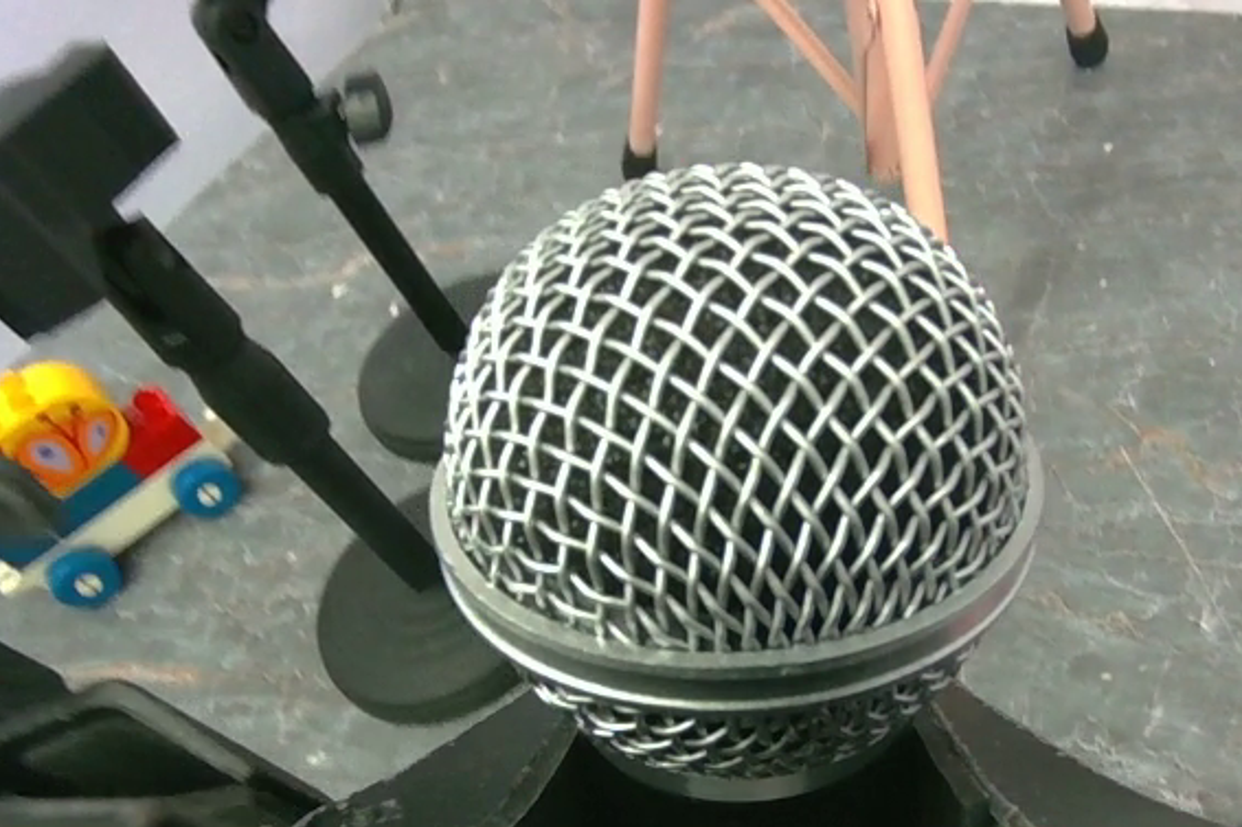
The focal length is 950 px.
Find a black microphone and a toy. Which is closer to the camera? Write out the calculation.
Black microphone: pixel (738, 492), depth ~ 7.1 cm
Toy: pixel (126, 461), depth ~ 42.0 cm
Depths: 7.1 < 42.0
Closer: black microphone
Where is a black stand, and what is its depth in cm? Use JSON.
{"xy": [325, 121], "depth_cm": 34.8}
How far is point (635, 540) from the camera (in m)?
0.073
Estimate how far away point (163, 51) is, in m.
0.652
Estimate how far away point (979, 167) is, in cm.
47.6
